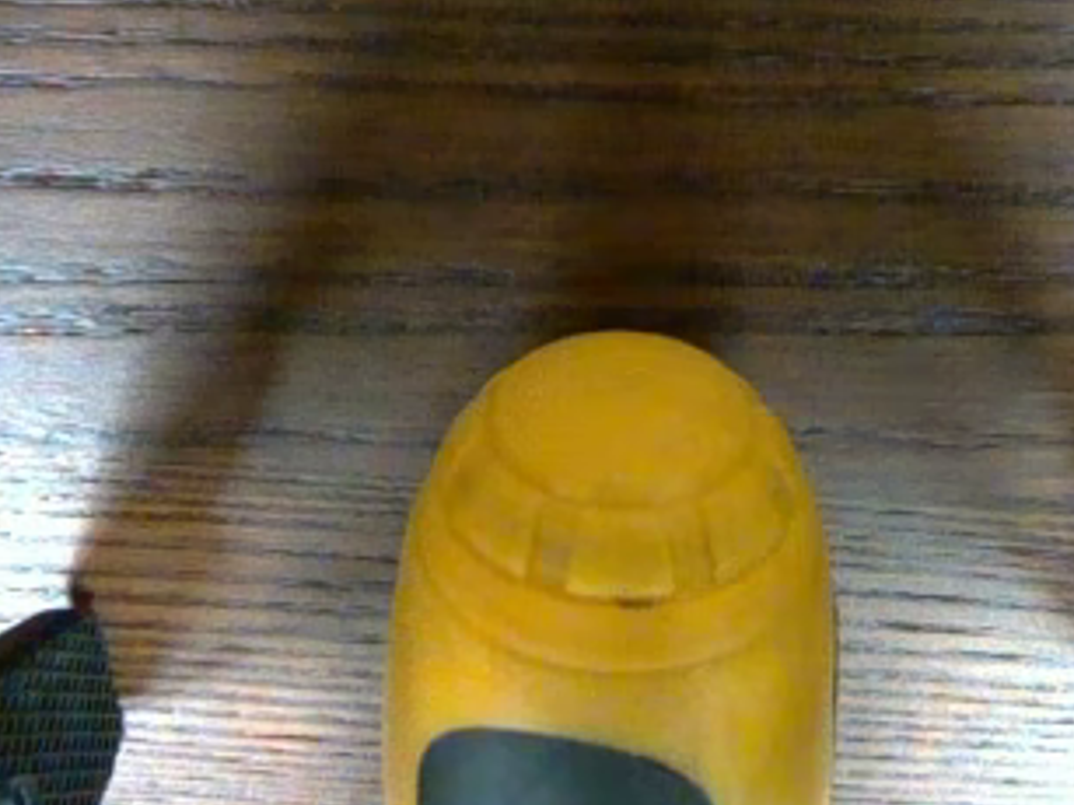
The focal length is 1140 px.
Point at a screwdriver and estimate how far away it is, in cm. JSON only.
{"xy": [610, 586], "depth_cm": 6.1}
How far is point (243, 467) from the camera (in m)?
0.090
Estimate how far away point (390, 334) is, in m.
0.085
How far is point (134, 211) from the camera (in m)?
0.082
